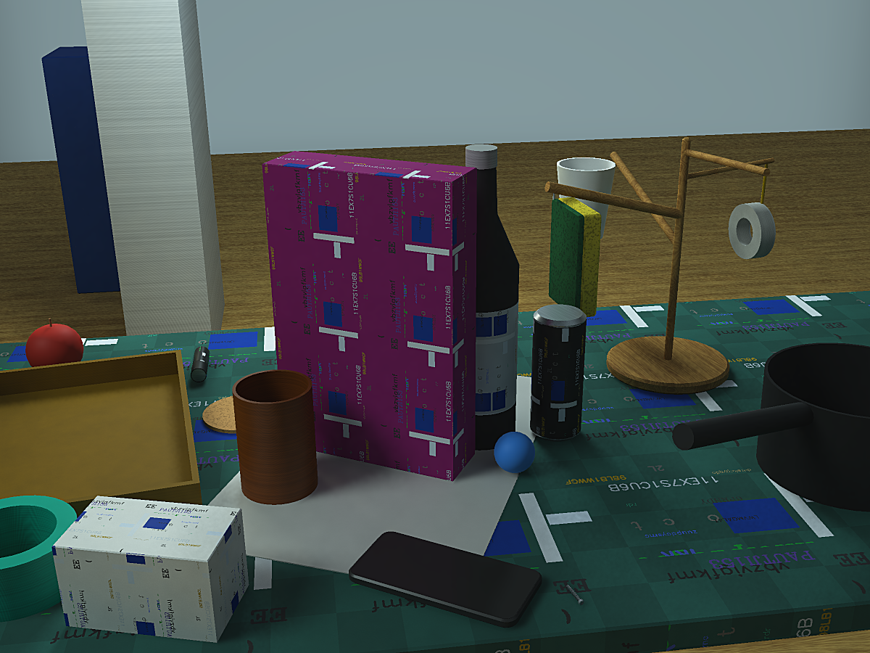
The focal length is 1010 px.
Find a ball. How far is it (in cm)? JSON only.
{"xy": [514, 452], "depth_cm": 95.7}
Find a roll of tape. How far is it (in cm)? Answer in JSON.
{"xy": [760, 231], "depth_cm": 113.4}
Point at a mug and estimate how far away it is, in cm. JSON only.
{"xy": [275, 436], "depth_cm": 90.4}
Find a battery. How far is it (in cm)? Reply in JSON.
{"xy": [200, 364], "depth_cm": 118.1}
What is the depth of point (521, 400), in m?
1.12
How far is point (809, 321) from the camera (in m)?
1.34
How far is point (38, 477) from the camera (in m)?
0.97
